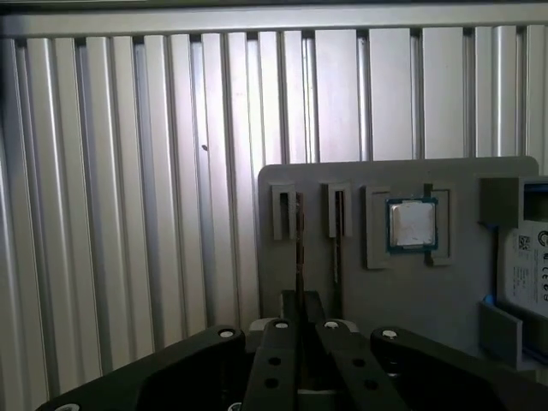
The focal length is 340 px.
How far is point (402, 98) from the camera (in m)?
0.24
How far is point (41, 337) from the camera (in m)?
0.25
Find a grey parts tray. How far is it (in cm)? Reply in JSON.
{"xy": [426, 293], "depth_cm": 24.7}
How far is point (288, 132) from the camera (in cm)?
24.3
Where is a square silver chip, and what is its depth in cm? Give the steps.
Pixel: (412, 217)
Edges: (412, 200), (412, 247)
Size in the image = 247 - 200 = 47 px
True size ≈ 3.2 cm
Depth = focal length · true size / size in the image = 340 · 3.2 / 47 = 23.1 cm
